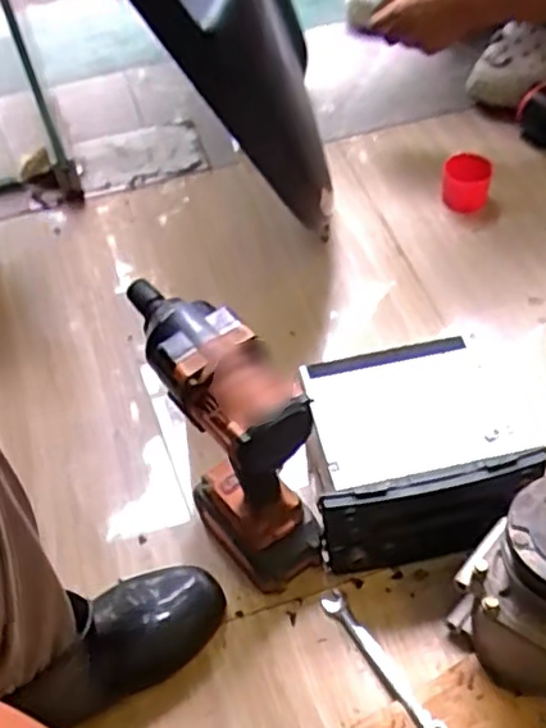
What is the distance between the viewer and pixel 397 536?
67.0 cm

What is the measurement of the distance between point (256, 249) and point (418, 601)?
72.8 cm

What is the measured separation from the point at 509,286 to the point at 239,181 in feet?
1.517

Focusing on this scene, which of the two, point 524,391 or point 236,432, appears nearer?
point 236,432

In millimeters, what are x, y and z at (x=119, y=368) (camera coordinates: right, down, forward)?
(-204, 11, 1000)

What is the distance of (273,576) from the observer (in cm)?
67.9

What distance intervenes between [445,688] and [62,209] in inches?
32.30

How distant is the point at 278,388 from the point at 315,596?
28.4 cm

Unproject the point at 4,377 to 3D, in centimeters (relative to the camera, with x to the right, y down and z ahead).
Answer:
(-37.1, 2.4, 103.9)

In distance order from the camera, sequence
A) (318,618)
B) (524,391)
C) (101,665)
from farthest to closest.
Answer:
(524,391) → (318,618) → (101,665)

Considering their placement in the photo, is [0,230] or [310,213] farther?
[0,230]

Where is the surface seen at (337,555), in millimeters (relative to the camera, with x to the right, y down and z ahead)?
(62, 183, 674)

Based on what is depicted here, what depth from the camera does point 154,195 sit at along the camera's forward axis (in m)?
1.117

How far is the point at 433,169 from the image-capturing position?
3.745 feet

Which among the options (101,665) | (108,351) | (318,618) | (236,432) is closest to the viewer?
(236,432)

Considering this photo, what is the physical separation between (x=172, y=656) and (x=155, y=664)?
1.8 centimetres

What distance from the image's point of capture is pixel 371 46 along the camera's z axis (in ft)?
4.697

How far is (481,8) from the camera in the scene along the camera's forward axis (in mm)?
1100

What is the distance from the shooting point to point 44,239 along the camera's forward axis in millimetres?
1103

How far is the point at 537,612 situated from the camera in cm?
54.3

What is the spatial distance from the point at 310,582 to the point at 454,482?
180 millimetres

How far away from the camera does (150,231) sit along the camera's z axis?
1128 mm
